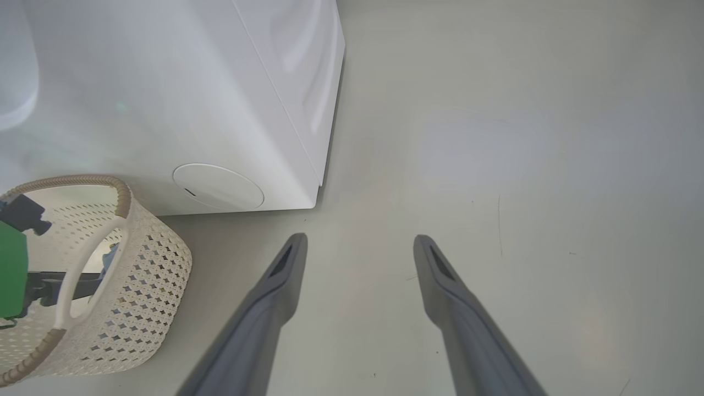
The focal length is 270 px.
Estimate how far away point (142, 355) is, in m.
0.297
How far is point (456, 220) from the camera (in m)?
0.330
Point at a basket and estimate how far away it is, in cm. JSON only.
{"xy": [99, 342], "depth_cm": 24.4}
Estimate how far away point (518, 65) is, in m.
0.454
